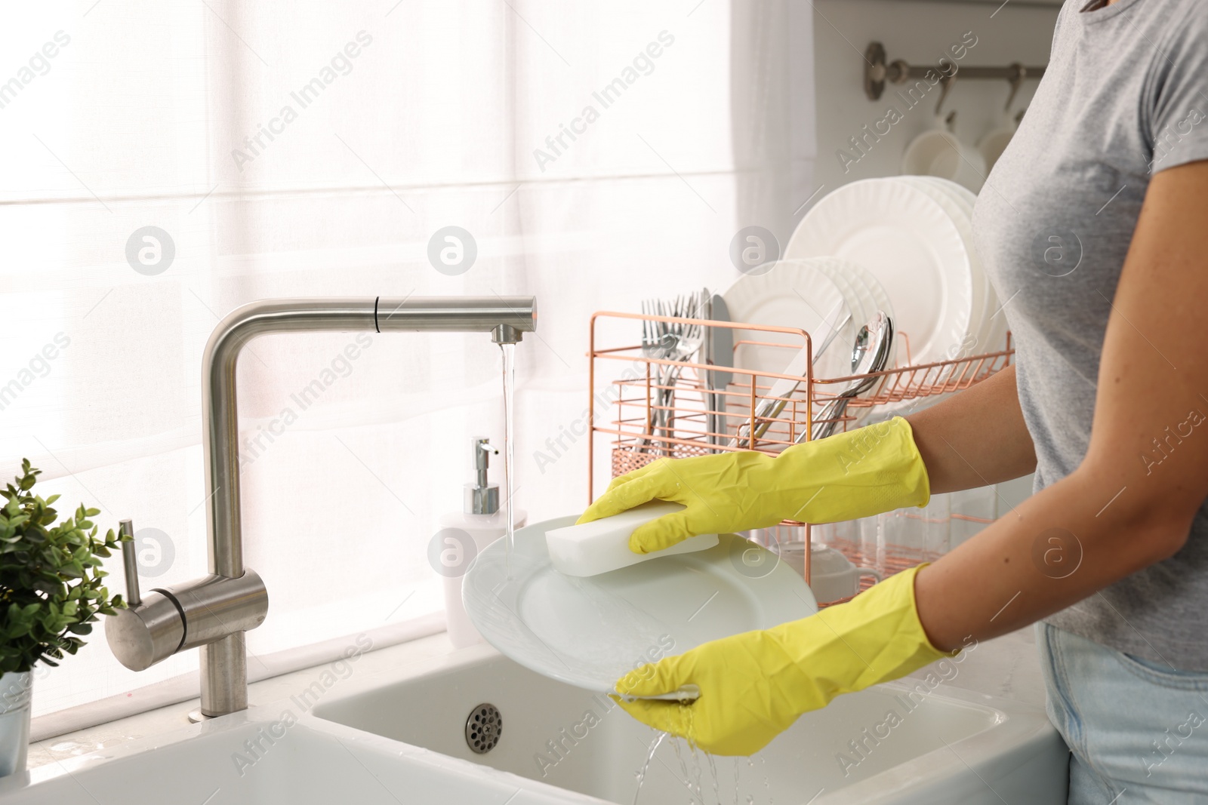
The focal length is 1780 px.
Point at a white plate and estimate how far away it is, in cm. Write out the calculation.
Location: (624, 606)
Edge pixels: (469, 613), (812, 594)
Span in the image = √((812 - 469)² + (613 - 594)²) = 344 px
Actual span ≈ 25.0 cm
Distance from the camera = focal length × actual span / span in the image = 1780 × 25.0 / 344 = 129.4 cm
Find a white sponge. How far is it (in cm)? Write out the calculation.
Location: (614, 541)
Edge pixels: (550, 551), (716, 535)
Span in the image = √((716 - 550)² + (551 - 535)²) = 167 px
Actual span ≈ 12.1 cm
Distance from the camera = focal length × actual span / span in the image = 1780 × 12.1 / 167 = 129.0 cm
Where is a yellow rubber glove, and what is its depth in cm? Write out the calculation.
Location: (772, 486)
Edge pixels: (579, 518), (922, 465)
Span in the image = √((922 - 579)² + (518 - 465)²) = 347 px
Actual span ≈ 26.2 cm
Distance from the camera = focal length × actual span / span in the image = 1780 × 26.2 / 347 = 134.4 cm
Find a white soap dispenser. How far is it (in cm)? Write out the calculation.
Location: (479, 531)
Edge pixels: (454, 647), (488, 442)
Span in the image = √((488 - 454)² + (647 - 442)²) = 208 px
Actual span ≈ 17.8 cm
Distance from the camera = focal length × actual span / span in the image = 1780 × 17.8 / 208 = 152.3 cm
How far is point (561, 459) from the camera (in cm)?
185.2
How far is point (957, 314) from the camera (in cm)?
159.6
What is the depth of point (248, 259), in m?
1.500
